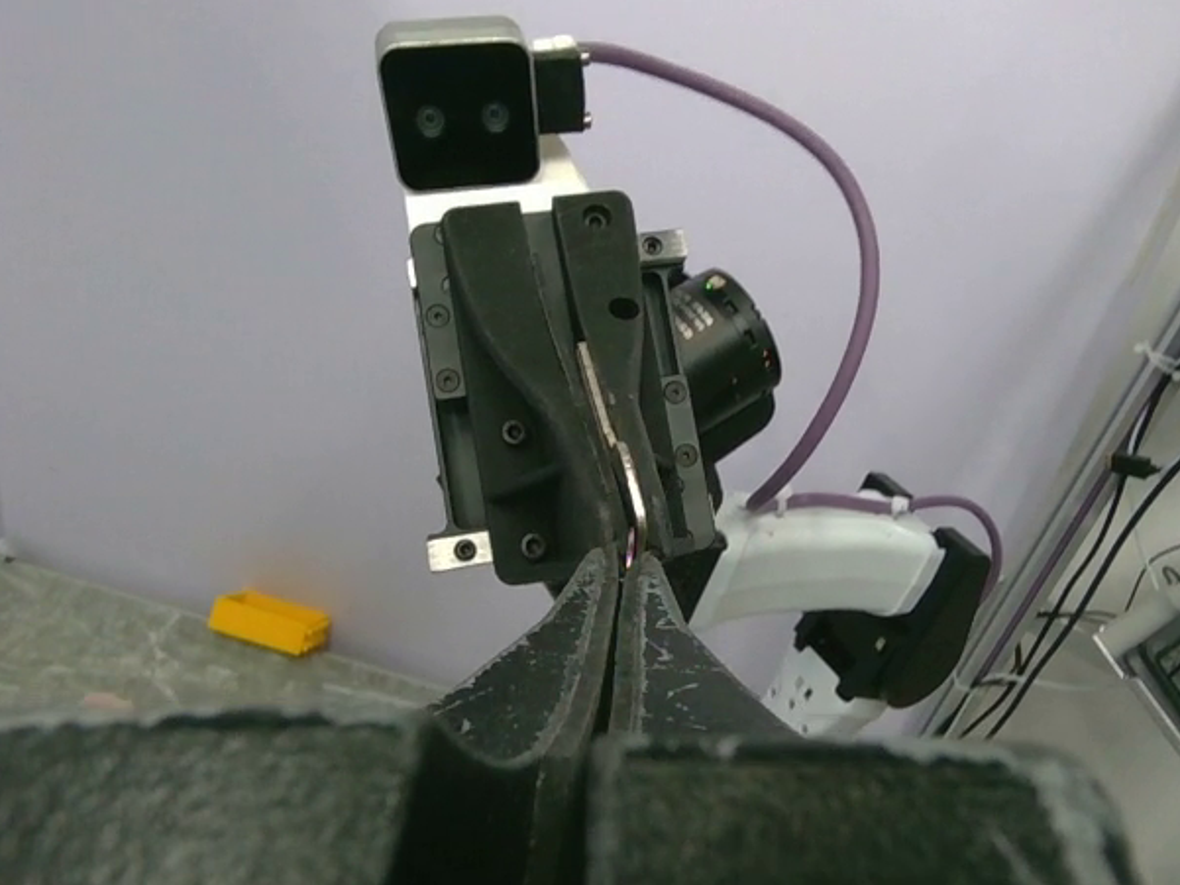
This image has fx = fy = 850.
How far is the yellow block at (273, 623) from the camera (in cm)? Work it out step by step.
Physical size ≈ 11.4 cm
Endpoints: (212, 606), (326, 638)
Size in pixels = √((326 − 212)² + (638 − 606)²) = 118 px
Distance from the camera = focal length × physical size / size in pixels = 850 × 11.4 / 118 = 82.1 cm
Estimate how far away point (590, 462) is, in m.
0.168
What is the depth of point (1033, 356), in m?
0.760
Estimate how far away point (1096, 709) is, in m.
1.060
